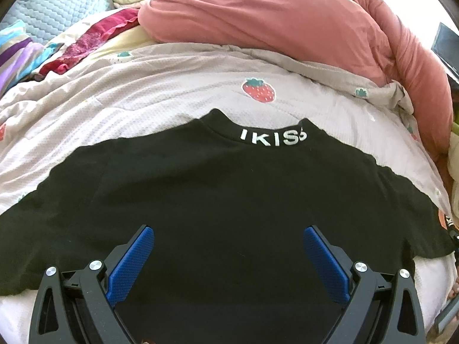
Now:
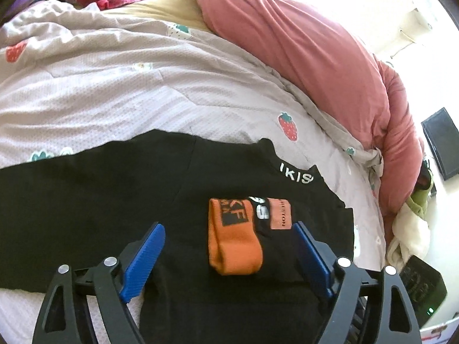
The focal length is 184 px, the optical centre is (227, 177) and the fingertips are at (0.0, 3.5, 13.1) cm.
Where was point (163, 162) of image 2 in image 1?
[81, 172]
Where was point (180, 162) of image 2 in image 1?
[97, 167]
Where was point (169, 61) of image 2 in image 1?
[107, 87]
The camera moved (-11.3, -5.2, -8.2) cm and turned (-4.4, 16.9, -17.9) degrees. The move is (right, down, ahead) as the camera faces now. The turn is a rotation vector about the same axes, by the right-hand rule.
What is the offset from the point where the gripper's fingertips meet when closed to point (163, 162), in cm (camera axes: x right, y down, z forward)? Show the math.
Match in image 1: (81, 172)
Lens distortion: too large to triangulate
Depth by eye ≈ 17.8 cm
Right of the camera ≈ -6.5 cm
Down from the camera ≈ -1.5 cm
Offset = (right, down, depth) − fingertips = (-6.5, -1.5, 17.8) − (0.0, 3.5, 13.1) = (-6.5, -5.0, 4.7) cm
Between the fingers? no
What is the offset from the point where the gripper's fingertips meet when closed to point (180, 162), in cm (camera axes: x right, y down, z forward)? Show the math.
Match in image 1: (97, 167)
Lens distortion: too large to triangulate
Depth by eye ≈ 19.2 cm
Right of the camera = (x − centre x) × depth / focal length = (180 − 227) × 19.2 / 184 = -4.9 cm
Down from the camera = (y − centre y) × depth / focal length = (162 − 177) × 19.2 / 184 = -1.6 cm
Offset = (right, down, depth) − fingertips = (-4.9, -1.6, 19.2) − (0.0, 3.5, 13.1) = (-4.9, -5.1, 6.1) cm
Between the fingers? no
